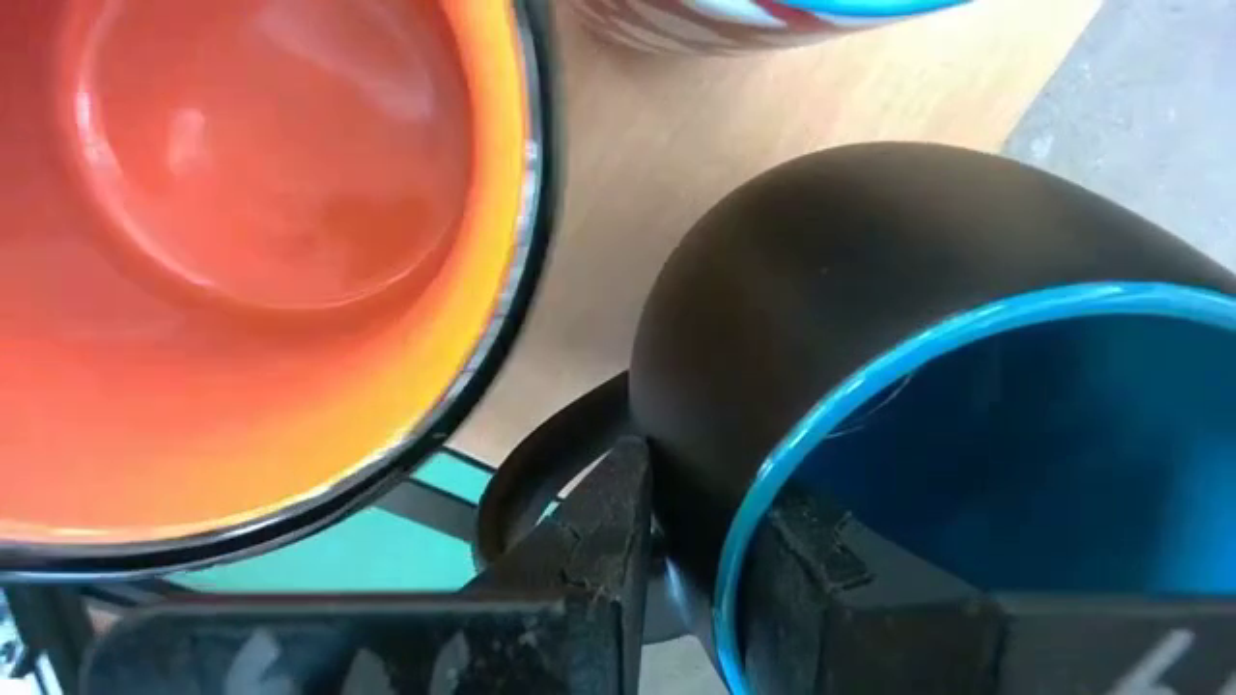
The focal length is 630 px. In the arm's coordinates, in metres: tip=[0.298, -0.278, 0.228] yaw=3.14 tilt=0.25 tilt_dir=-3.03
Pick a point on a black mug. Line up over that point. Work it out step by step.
Black mug: pixel (937, 338)
Where the gripper would land: (592, 335)
Error right in the picture ≈ 0.018 m
Error up in the picture ≈ 0.031 m
Picture right, in the arm's axes = (cos(yaw), sin(yaw)) = (cos(3.14), sin(3.14)) = (-1.000, 0.002)
Picture up, in the arm's axes = (-sin(yaw), cos(yaw)) = (-0.002, -1.000)
Move = error right * picture right + error up * picture up = 0.018 * (-1.000, 0.002) + 0.031 * (-0.002, -1.000) = (-0.018, -0.031) m
Target = tip + move = (0.298, -0.278) + (-0.018, -0.031) = (0.280, -0.309) m
Length of the move = sqrt((-0.018)^2 + (-0.031)^2) = 0.036 m
Lined up before moving (within 0.02 m)? 0.036 >= 0.02, so no
